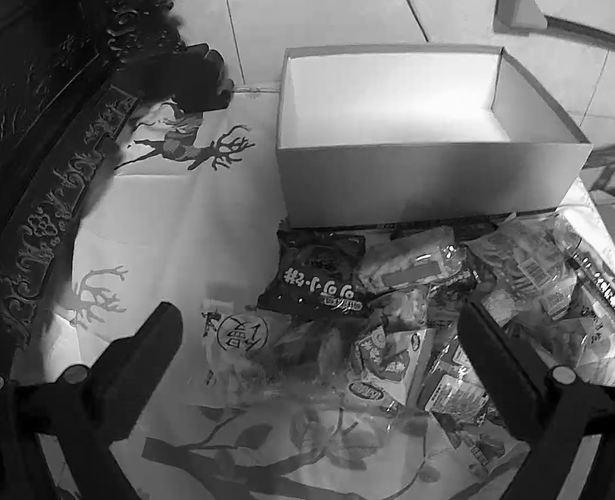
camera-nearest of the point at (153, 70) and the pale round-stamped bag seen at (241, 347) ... The pale round-stamped bag seen at (241, 347).
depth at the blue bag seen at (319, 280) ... 29.6 cm.
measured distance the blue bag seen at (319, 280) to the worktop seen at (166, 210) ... 23.7 cm.
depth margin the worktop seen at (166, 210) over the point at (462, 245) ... 9.9 cm.
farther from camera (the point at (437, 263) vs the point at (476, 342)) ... The point at (437, 263).
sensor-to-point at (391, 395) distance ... 22.4 cm.
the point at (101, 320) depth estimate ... 31.4 cm.
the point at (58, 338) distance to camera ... 30.8 cm.
